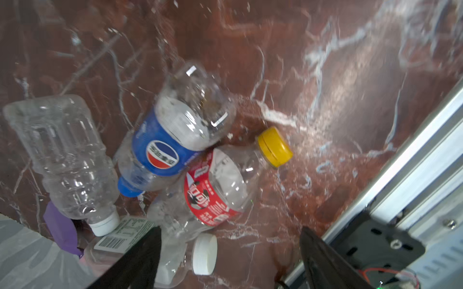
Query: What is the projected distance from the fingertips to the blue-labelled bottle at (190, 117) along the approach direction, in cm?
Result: Something like 5.0 cm.
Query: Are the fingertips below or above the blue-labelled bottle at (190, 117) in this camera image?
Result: The fingertips appear below the blue-labelled bottle at (190, 117) in the camera image.
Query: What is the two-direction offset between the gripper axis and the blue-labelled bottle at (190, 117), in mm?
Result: It's 29 mm to the left and 50 mm up.
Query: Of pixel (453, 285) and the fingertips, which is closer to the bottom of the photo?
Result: Pixel (453, 285) is closer to the bottom edge than the fingertips.
